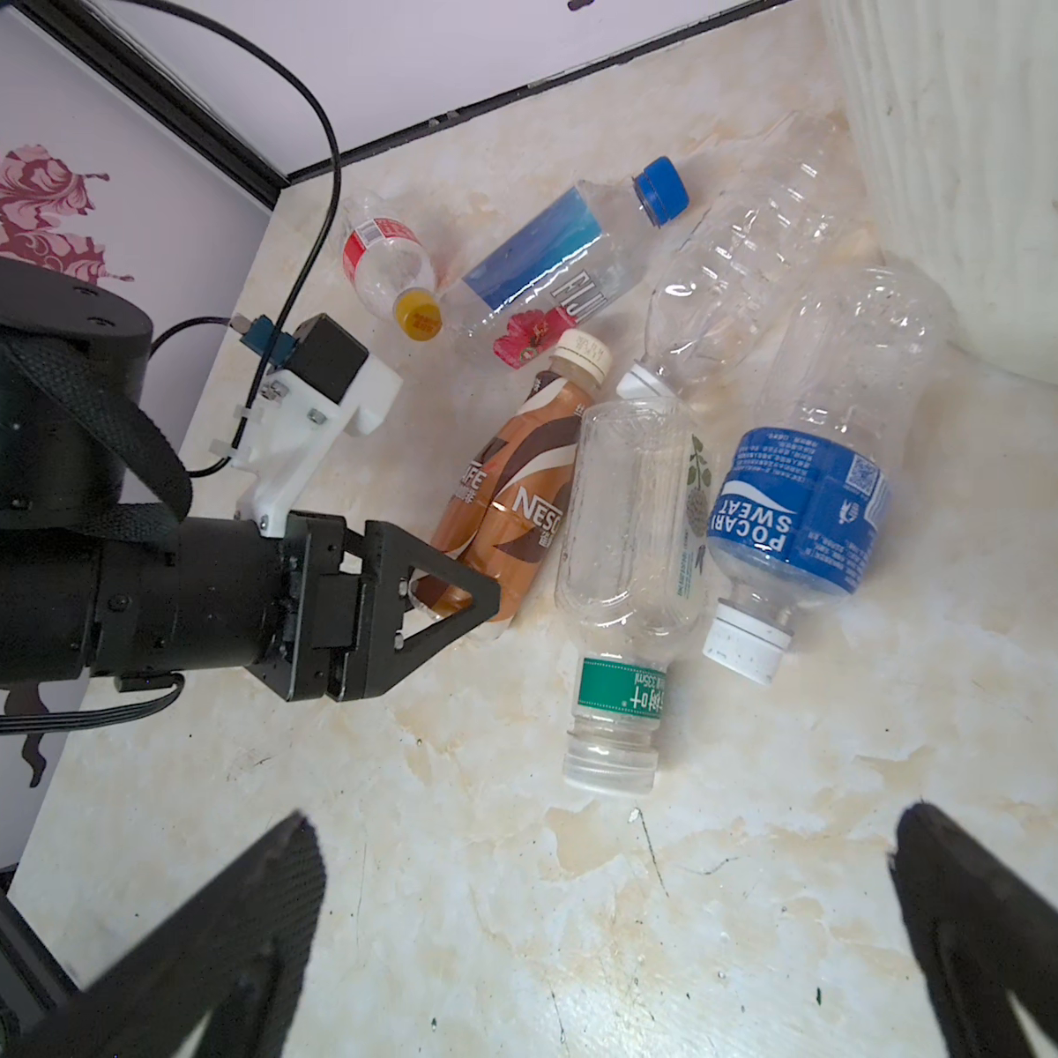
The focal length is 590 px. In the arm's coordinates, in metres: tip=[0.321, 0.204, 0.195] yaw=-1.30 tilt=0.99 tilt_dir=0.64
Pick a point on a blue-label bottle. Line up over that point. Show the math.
Blue-label bottle: at (800, 513)
Spot straight below the gripper: (831, 821)
Error right in the image ~ 0.015 m, ignoring height (the point only appears left of the landing spot because of the viewpoint)
Error up in the image ~ 0.099 m
Image right, in the arm's axes = (cos(yaw), sin(yaw)) = (cos(-1.30), sin(-1.30)) = (0.267, -0.964)
Image up, in the arm's axes = (-sin(yaw), cos(yaw)) = (0.964, 0.267)
Move = error right * image right + error up * image up = 0.015 * (0.267, -0.964) + 0.099 * (0.964, 0.267) = (0.099, 0.012) m
Goal = tip + move = (0.321, 0.204) + (0.099, 0.012) = (0.420, 0.216) m
Length of the move = sqrt(0.099**2 + 0.012**2) = 0.100 m
Lined up before moving (within 0.02 m)? 0.100 >= 0.02, so no
